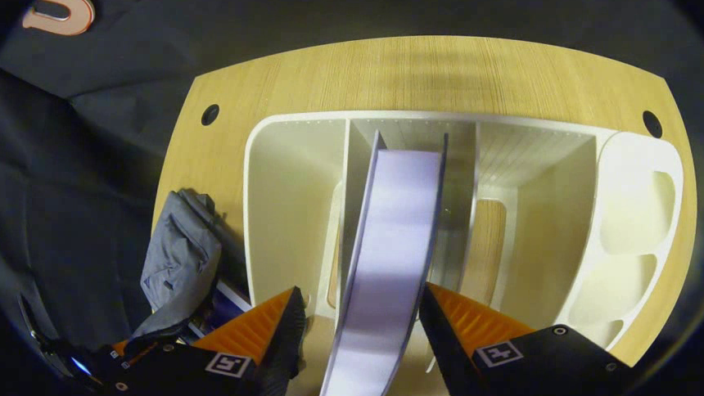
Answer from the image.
Depth comparison of the book at 386,269 and point 201,301: the farther is point 201,301.
From the viewpoint of this photo, the bookshelf at 298,212 is 281 millimeters away.
The distance between the camera and point 297,80 comes out to 411 millimeters.
Measured from the camera, point 379,56 is 369 millimeters away.
The scene depth at point 282,121 is 169 millimeters.
From where the picture was taken, point 376,347 is about 88 millimeters away.
The straight-line distance between the book at 386,269 and point 376,347 is 38 millimeters.
